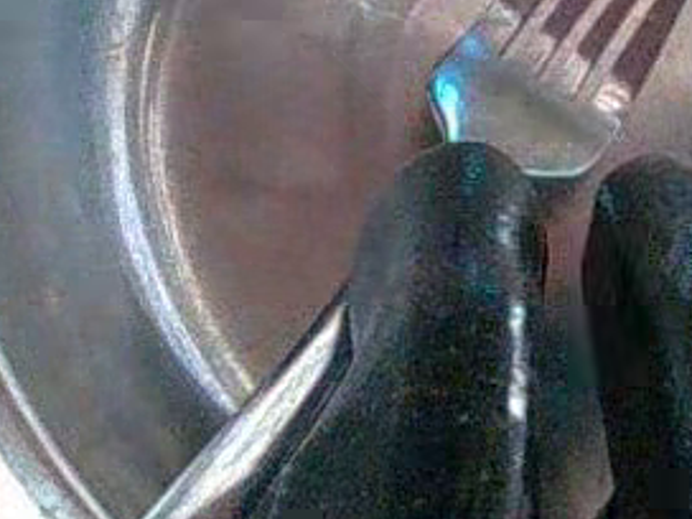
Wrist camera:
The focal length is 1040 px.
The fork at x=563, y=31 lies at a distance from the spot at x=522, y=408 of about 90 mm.
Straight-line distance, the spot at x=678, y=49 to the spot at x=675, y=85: 7 mm.
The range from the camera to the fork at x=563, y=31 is 142 mm.
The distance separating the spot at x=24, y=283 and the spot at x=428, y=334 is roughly 57 mm.
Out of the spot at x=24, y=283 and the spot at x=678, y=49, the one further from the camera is the spot at x=678, y=49.
